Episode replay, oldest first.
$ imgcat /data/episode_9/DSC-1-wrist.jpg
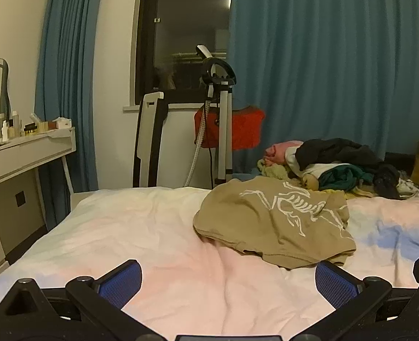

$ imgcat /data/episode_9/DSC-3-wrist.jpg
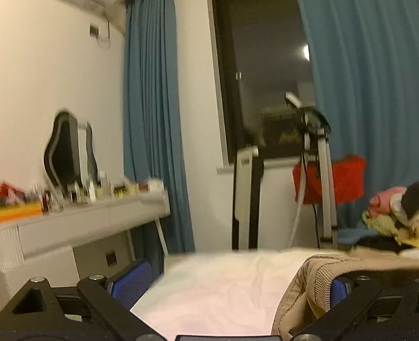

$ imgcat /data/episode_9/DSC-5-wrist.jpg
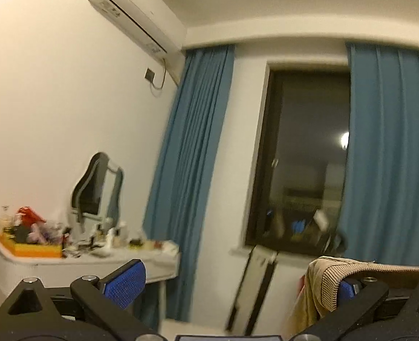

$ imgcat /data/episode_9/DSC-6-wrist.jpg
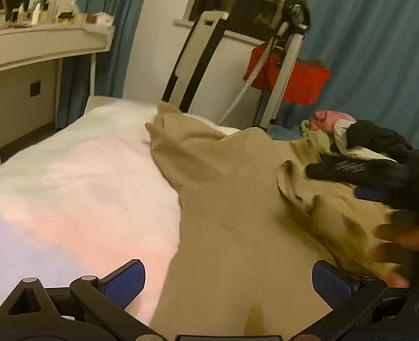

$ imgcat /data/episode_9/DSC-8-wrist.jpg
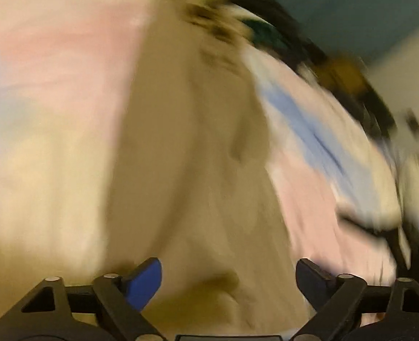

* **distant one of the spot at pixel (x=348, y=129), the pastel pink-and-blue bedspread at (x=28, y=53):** The spot at pixel (x=348, y=129).
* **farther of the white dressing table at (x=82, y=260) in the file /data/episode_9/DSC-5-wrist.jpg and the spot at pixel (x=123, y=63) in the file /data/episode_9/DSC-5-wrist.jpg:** The spot at pixel (x=123, y=63) in the file /data/episode_9/DSC-5-wrist.jpg.
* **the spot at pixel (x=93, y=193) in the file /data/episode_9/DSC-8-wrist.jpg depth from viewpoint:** 0.22 meters.
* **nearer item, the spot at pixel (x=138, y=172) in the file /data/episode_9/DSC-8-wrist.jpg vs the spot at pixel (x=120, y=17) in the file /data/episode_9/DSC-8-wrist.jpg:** The spot at pixel (x=138, y=172) in the file /data/episode_9/DSC-8-wrist.jpg.
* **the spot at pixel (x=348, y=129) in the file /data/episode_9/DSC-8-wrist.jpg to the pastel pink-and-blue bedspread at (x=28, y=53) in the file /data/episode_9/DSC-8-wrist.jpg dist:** 0.87 meters.
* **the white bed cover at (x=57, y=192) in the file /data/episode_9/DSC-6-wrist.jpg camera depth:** 0.29 meters.
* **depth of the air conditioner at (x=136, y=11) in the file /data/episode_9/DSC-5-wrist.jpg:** 1.62 meters.
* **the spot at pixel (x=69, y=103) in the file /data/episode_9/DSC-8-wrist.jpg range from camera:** 0.24 meters.
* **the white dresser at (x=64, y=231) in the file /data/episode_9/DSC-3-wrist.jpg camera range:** 1.05 meters.
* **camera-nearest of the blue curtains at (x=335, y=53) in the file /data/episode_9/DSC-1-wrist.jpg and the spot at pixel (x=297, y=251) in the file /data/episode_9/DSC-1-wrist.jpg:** The spot at pixel (x=297, y=251) in the file /data/episode_9/DSC-1-wrist.jpg.
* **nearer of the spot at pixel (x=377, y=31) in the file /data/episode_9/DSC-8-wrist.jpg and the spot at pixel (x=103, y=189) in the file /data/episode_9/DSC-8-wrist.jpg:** The spot at pixel (x=103, y=189) in the file /data/episode_9/DSC-8-wrist.jpg.
